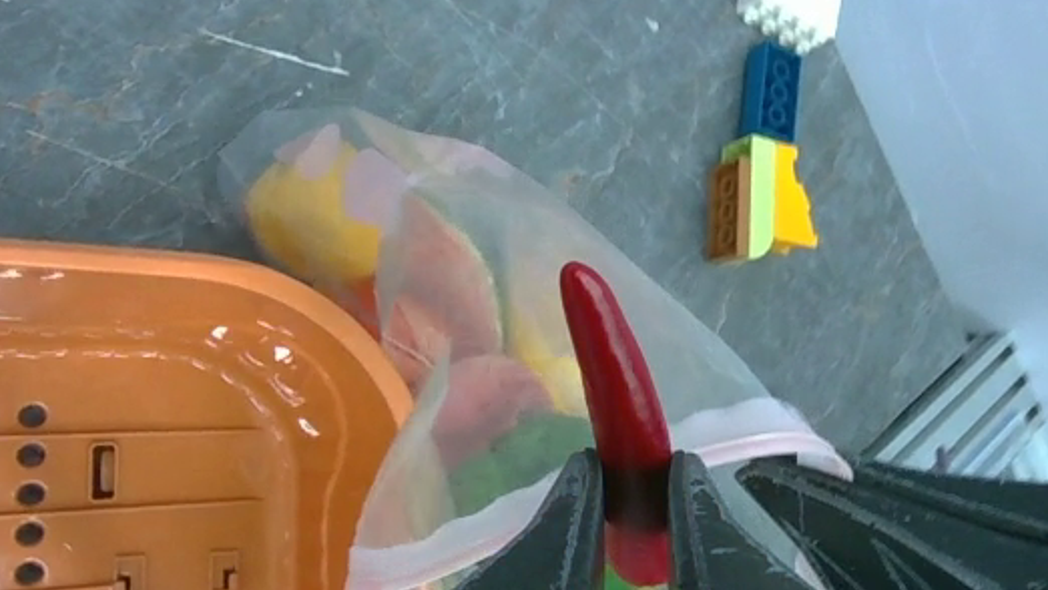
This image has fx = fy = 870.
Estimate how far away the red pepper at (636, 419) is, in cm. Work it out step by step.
Real size ≈ 1.1 cm
Opposite edges: (592, 428), (663, 415)
Size in the image = √((663 − 592)² + (428 − 415)²) = 72 px
Depth = focal length × real size ÷ size in the image = 870 × 1.1 ÷ 72 = 13.3 cm
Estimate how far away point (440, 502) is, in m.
0.19
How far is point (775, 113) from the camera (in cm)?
57.4
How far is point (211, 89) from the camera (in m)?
0.41
